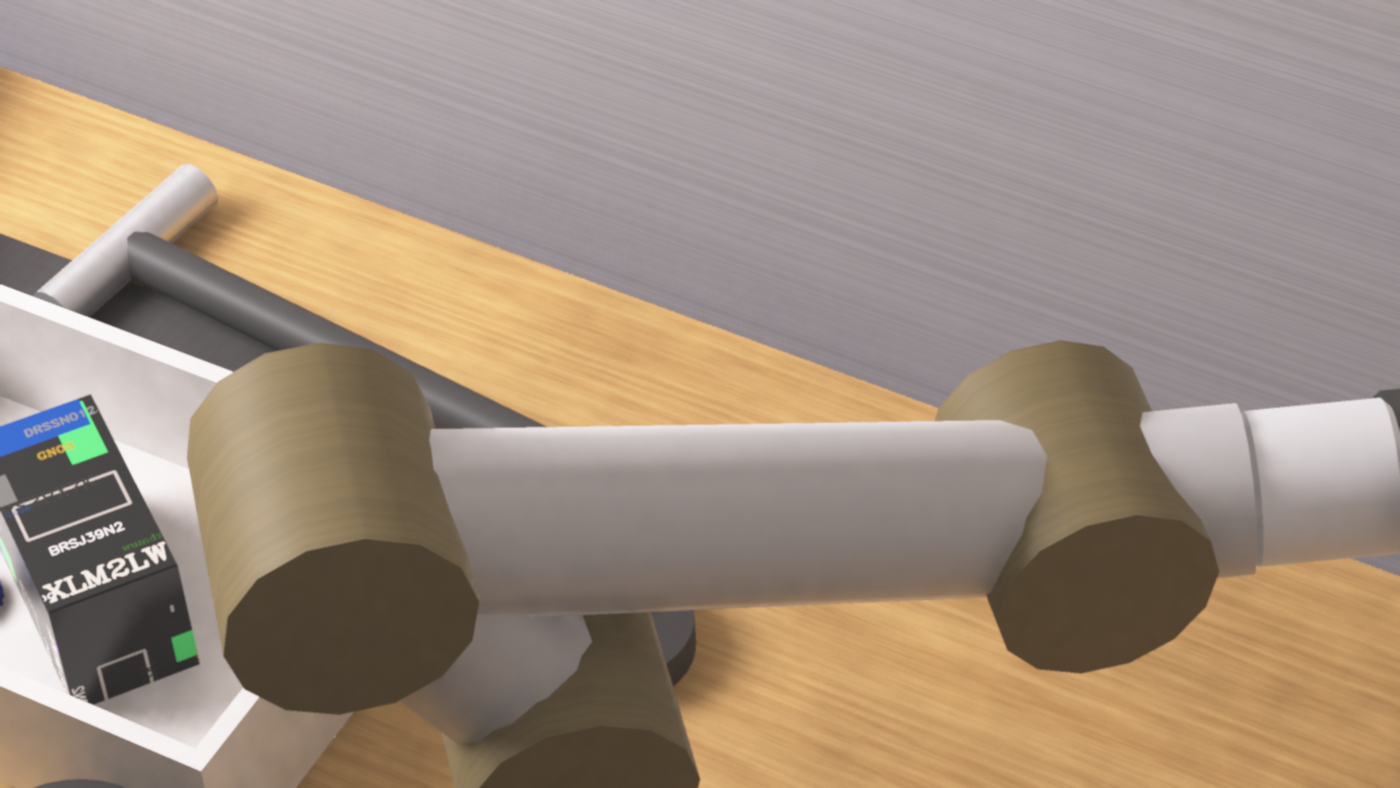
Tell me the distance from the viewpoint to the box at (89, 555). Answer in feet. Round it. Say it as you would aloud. Five feet.
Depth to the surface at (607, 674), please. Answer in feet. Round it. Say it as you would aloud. Four feet.
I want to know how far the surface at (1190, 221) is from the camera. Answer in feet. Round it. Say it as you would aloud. Six feet.
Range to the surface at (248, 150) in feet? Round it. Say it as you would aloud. Eight feet.
